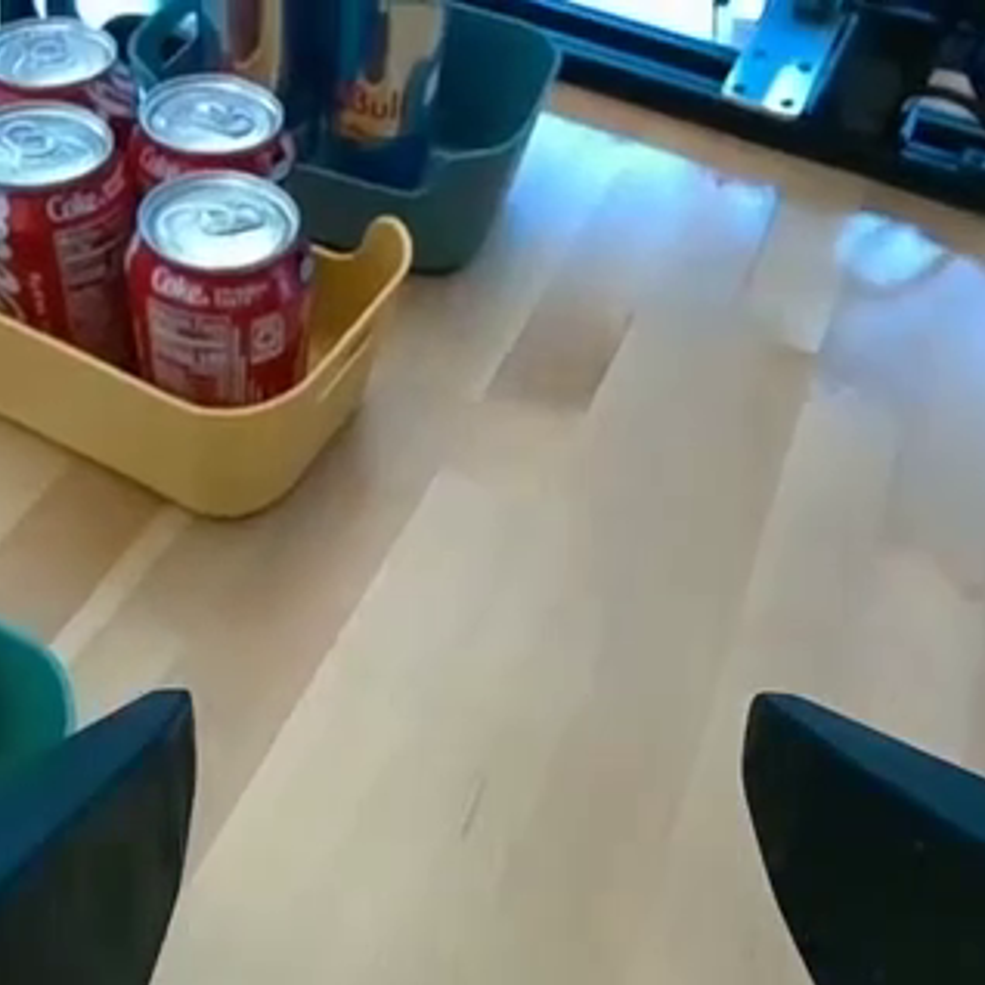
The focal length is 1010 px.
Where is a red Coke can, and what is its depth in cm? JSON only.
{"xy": [41, 181], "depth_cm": 35.0}
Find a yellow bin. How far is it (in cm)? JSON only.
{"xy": [221, 459], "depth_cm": 38.3}
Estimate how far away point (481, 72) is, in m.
0.559
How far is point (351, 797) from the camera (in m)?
0.355
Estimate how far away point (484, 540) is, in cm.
42.8
